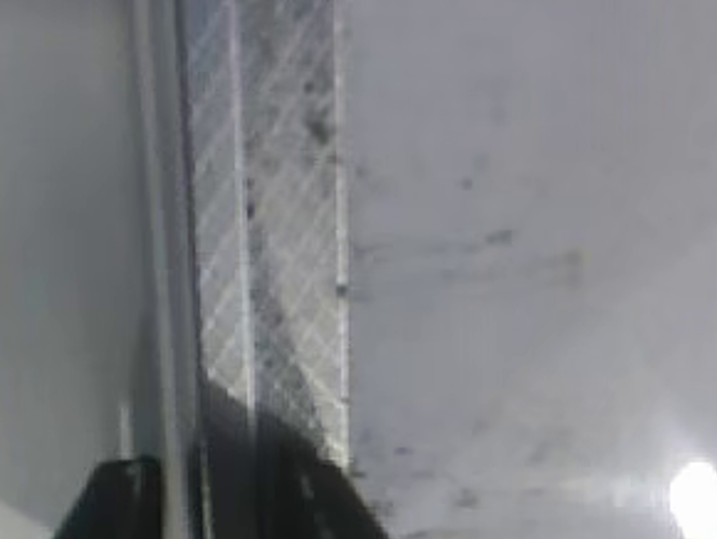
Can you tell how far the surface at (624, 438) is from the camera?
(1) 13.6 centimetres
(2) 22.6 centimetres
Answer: (1) 13.6 centimetres
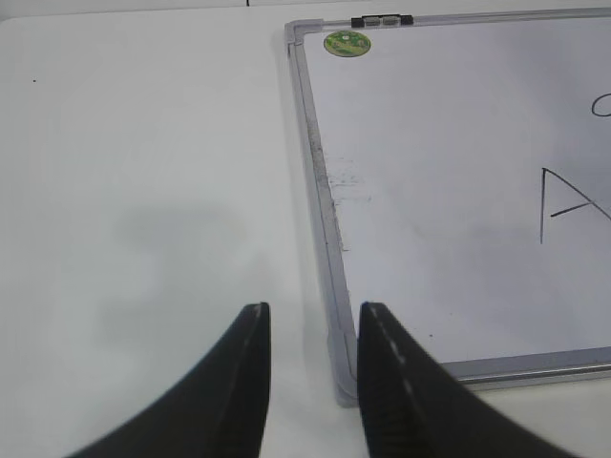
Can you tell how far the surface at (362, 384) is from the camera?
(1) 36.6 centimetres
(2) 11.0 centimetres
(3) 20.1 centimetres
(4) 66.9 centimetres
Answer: (2) 11.0 centimetres
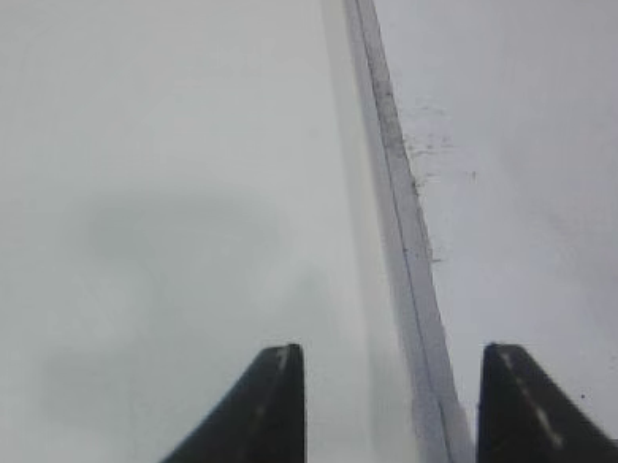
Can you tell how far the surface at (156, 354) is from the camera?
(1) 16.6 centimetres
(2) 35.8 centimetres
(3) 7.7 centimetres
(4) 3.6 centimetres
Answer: (2) 35.8 centimetres
